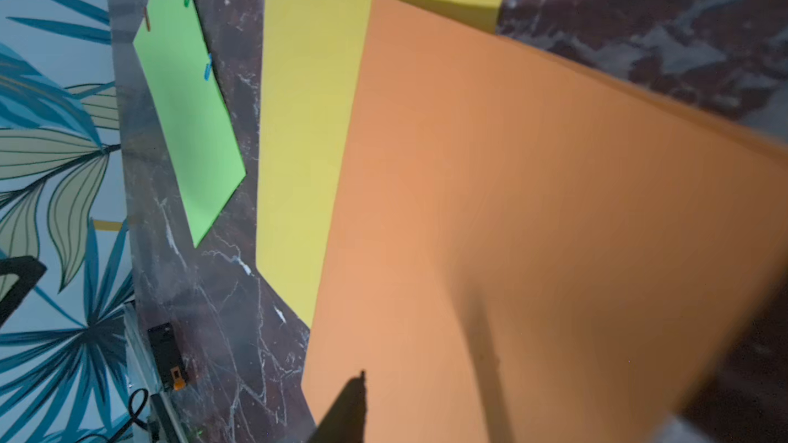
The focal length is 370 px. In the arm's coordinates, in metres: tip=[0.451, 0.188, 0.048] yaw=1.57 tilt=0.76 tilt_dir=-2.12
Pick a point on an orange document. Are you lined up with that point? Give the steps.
Orange document: pixel (570, 230)
Going straight down, the gripper lands at: (509, 343)
Offset right in the picture ≈ 0.019 m
Offset up in the picture ≈ 0.039 m
Picture right, in the arm's axes = (cos(yaw), sin(yaw)) = (cos(1.57), sin(1.57)) = (0.001, 1.000)
Picture up, in the arm's axes = (-sin(yaw), cos(yaw)) = (-1.000, 0.001)
Move = offset right × picture right + offset up × picture up = 0.019 × (0.001, 1.000) + 0.039 × (-1.000, 0.001) = (-0.039, 0.019) m
Goal = tip + move = (0.451, 0.188) + (-0.039, 0.019) = (0.412, 0.207) m
Length of the move = √((-0.039)² + 0.019²) = 0.043 m
Lined up (within 0.02 m)? 0.043 ≥ 0.02, so no
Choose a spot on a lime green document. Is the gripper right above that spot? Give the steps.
Lime green document: pixel (170, 42)
Going straight down, the gripper lands at: (509, 343)
Offset right in the picture ≈ -0.327 m
Offset up in the picture ≈ 0.141 m
Picture right, in the arm's axes = (cos(yaw), sin(yaw)) = (cos(1.57), sin(1.57)) = (0.001, 1.000)
Picture up, in the arm's axes = (-sin(yaw), cos(yaw)) = (-1.000, 0.001)
Move = offset right × picture right + offset up × picture up = -0.327 × (0.001, 1.000) + 0.141 × (-1.000, 0.001) = (-0.141, -0.327) m
Goal = tip + move = (0.451, 0.188) + (-0.141, -0.327) = (0.310, -0.139) m
Length of the move = √((-0.141)² + (-0.327)²) = 0.356 m
Lined up (within 0.02 m)? 0.356 ≥ 0.02, so no
